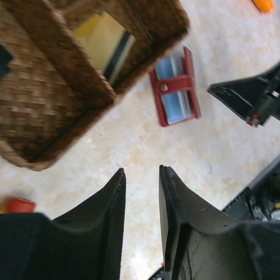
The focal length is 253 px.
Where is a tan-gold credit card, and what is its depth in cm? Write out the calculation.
Location: (104, 41)
Opposite edges: (86, 22), (124, 62)
Size in the image = sqrt((124 - 86)^2 + (62 - 22)^2) = 55 px
Physical size: about 7.0 cm
Depth = focal length * physical size / size in the image = 253 * 7.0 / 55 = 32.2 cm
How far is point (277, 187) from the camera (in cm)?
54.2
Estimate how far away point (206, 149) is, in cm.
45.6
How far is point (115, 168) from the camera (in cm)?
34.6
